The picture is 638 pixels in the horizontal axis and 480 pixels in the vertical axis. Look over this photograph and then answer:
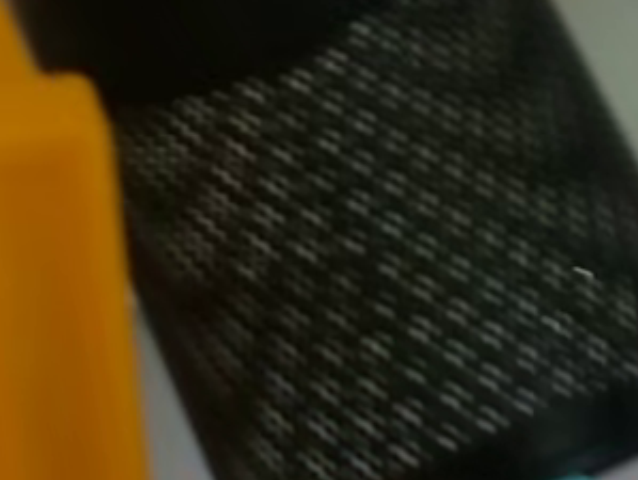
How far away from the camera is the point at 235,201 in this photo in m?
0.176

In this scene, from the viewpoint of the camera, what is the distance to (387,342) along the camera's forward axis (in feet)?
0.550

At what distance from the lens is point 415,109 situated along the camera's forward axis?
171mm

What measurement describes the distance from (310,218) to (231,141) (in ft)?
0.052

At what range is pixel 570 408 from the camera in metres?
0.160

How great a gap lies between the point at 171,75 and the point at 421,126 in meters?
0.036

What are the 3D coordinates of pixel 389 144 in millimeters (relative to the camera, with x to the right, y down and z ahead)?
(9, -13, 170)

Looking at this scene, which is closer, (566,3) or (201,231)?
(201,231)

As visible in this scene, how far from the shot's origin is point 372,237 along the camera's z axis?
6.66 inches

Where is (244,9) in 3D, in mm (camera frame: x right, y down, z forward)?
(-10, -31, 174)

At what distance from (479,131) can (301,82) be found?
0.024m

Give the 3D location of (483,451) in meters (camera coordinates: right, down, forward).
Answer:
(0.021, 0.027, 0.162)

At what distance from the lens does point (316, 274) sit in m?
0.171

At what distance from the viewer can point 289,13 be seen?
0.173 meters

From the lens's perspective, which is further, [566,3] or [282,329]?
[566,3]

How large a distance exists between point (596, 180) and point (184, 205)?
0.186ft

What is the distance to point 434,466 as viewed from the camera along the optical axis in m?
0.164

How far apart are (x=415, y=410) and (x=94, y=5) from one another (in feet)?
0.242

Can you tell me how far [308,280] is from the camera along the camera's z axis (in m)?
0.172
